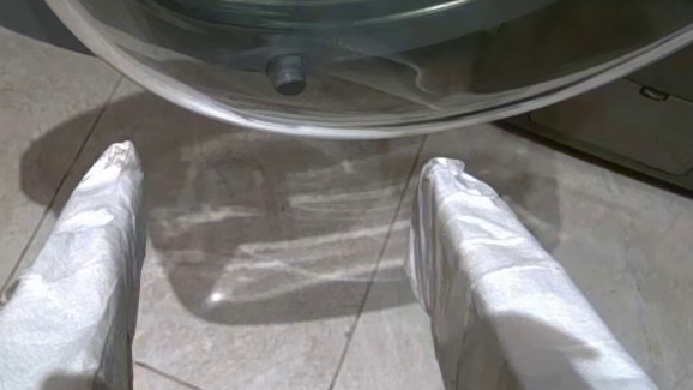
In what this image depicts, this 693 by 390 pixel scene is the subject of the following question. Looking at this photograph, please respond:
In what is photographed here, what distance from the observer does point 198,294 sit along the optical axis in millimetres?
754

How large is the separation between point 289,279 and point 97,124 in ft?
0.870

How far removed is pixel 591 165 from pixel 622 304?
0.495ft

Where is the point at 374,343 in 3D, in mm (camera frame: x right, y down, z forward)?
(24, 144, 762)

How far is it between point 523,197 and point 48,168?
19.41 inches

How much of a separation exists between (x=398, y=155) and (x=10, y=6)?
1.684 feet

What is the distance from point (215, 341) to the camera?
73.9cm

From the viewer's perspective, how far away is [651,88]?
0.740 m

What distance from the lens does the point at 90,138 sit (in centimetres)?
80.2

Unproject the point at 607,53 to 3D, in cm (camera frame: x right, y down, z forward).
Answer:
(10.8, -6.0, 36.0)

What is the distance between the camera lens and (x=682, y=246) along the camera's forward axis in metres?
0.854

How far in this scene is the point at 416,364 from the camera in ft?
2.489

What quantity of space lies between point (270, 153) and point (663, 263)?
0.410 m

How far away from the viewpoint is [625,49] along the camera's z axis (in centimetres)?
35.7

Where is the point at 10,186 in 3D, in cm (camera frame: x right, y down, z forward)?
(-34.8, -0.9, 76.8)

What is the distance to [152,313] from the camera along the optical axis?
2.421 ft

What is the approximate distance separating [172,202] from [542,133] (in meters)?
0.388

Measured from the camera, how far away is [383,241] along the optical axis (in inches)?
31.71
